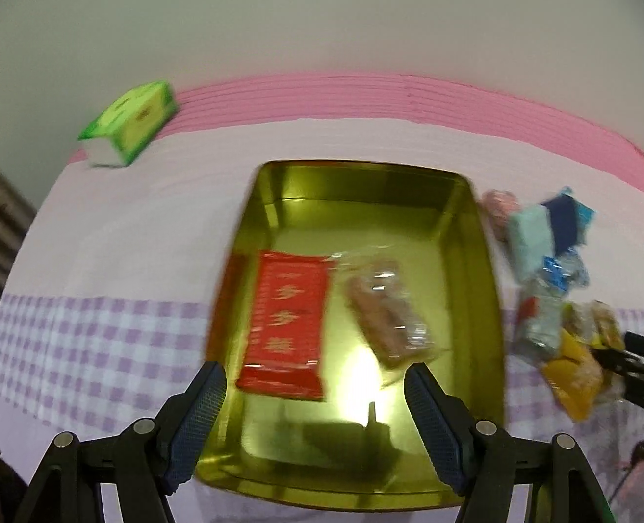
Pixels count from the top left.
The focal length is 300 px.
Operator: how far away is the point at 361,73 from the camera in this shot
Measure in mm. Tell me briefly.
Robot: Looks like 408 mm.
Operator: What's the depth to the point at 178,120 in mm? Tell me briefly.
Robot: Maybe 376 mm.
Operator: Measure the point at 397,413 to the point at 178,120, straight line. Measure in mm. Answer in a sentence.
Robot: I'd say 450 mm.
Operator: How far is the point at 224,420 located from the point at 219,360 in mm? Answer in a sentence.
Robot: They're about 45 mm apart.
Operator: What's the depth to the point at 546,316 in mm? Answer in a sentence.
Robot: The point at 546,316 sits about 182 mm away.
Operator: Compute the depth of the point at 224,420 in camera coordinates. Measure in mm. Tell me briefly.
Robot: Close to 175 mm.
